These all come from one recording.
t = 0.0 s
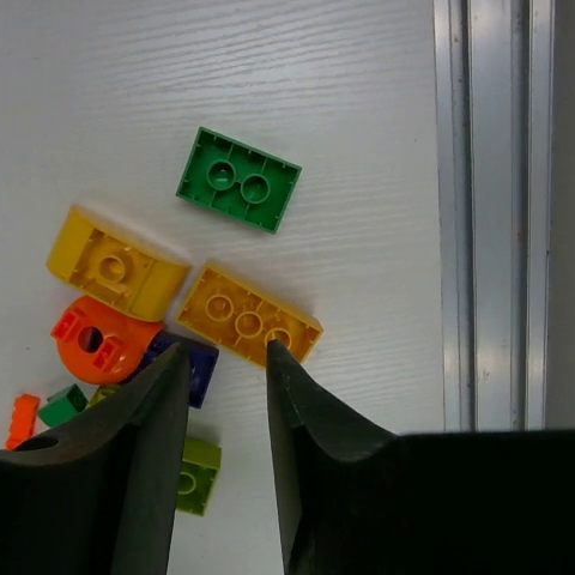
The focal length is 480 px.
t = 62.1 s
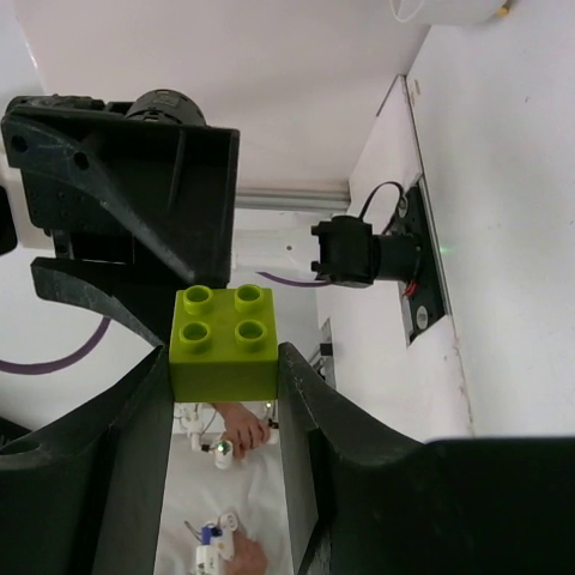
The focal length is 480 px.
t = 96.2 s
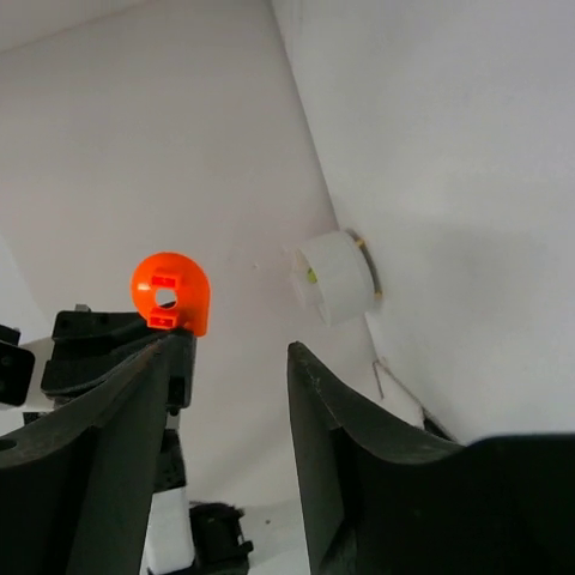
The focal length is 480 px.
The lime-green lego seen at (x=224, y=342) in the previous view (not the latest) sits 14.4 cm from the camera.
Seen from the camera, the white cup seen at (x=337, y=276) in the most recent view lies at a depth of 72.2 cm.
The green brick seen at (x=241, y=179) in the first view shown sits 21.0 cm from the camera.
